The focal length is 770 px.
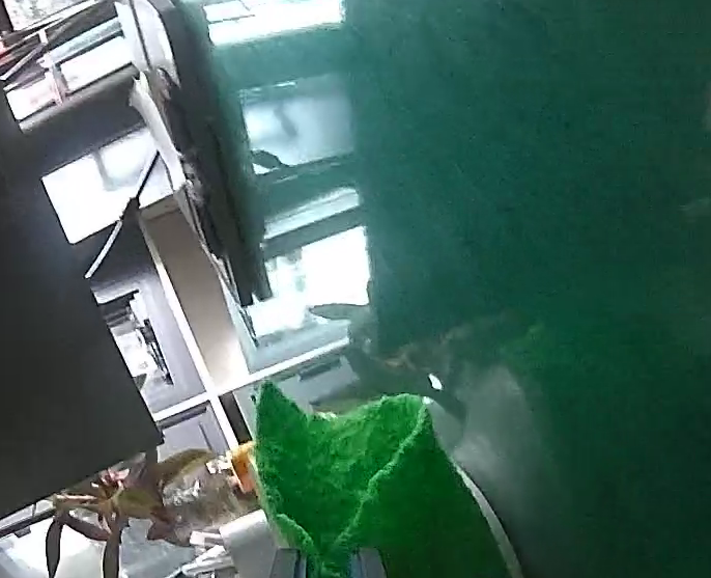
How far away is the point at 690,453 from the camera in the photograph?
113 mm

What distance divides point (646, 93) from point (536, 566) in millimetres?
138

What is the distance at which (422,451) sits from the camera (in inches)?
6.10

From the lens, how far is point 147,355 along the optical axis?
6.086ft

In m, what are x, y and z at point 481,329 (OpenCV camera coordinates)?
(0.029, 0.009, 0.179)

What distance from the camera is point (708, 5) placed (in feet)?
0.26

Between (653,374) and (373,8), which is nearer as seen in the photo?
(653,374)

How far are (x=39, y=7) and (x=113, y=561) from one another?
9.492 feet

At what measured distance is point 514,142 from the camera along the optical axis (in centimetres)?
13.5

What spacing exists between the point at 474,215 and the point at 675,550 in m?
0.08

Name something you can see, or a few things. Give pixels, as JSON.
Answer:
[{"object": "green cloth", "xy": [384, 493]}]

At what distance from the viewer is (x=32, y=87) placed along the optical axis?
2.62 meters

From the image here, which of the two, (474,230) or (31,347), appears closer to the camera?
(474,230)

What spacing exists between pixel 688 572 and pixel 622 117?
79mm

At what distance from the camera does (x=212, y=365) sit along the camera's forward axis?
1754 mm

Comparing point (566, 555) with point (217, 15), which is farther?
point (217, 15)

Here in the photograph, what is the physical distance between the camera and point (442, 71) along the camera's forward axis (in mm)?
152

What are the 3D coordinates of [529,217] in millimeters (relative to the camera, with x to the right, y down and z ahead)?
(32, -14, 140)
